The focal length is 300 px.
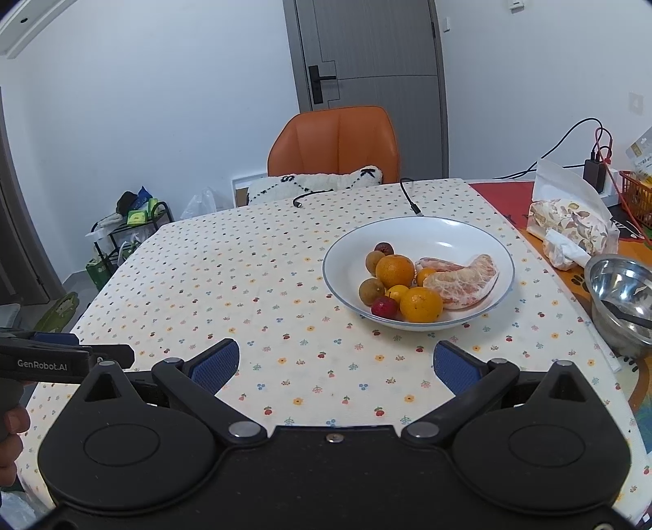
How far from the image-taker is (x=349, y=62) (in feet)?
4.771

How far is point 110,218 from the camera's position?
1662 millimetres

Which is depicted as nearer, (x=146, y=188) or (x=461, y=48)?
(x=461, y=48)

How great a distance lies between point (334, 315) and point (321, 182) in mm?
729

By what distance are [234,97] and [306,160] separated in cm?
93.4

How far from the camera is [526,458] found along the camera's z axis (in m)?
0.040

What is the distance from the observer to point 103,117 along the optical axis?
1.445m

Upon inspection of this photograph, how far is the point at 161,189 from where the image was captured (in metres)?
1.782

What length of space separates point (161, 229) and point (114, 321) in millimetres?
339

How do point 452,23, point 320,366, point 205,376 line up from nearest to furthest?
1. point 205,376
2. point 320,366
3. point 452,23

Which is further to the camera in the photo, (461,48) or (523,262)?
(461,48)

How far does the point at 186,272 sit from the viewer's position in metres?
0.443

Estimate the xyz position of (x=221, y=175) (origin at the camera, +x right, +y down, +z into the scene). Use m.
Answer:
(-0.725, -0.596, 1.782)

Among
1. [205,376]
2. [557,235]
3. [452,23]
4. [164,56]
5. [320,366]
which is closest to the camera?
[205,376]

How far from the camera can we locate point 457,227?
37.0 centimetres

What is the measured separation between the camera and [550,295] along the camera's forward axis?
281mm

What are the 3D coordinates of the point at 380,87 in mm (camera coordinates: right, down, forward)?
(266, -1063, 1545)

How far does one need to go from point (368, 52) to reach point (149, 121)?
1.426 metres

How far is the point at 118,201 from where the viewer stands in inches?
66.27

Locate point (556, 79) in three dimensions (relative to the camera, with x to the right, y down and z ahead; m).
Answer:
(0.723, -0.621, 0.650)

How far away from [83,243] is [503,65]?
3.069 metres

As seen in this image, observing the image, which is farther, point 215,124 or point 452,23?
point 215,124

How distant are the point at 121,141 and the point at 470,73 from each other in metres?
2.174
